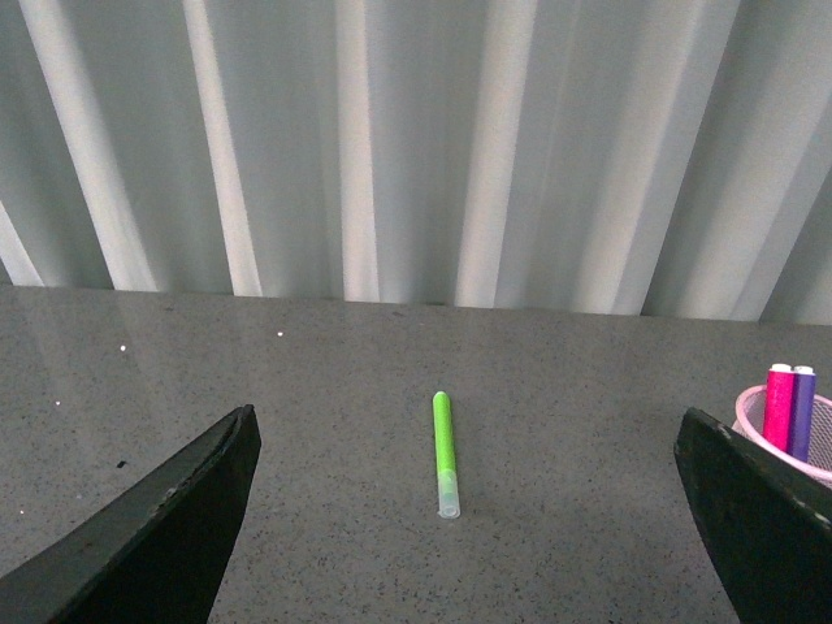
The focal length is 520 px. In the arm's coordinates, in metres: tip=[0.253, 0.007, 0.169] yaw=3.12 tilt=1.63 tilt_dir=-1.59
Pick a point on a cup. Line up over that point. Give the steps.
Cup: pixel (820, 442)
Where the gripper would land: below the image
Gap right in the image ≈ 0.314 m
Gap up in the image ≈ 0.235 m
Image right, in the arm's axes = (cos(yaw), sin(yaw)) = (cos(3.12), sin(3.12)) = (-1.000, 0.022)
Image up, in the arm's axes = (-sin(yaw), cos(yaw)) = (-0.022, -1.000)
Move = gap right × image right + gap up × image up = 0.314 × (-1.000, 0.022) + 0.235 × (-0.022, -1.000) = (-0.319, -0.228) m
New position = tip + move = (0.253, 0.007) + (-0.319, -0.228) = (-0.066, -0.221) m
Distance to move = √((-0.319)² + (-0.228)²) = 0.392 m
Lined up before moving (within 0.02 m)? 0.392 ≥ 0.02, so no
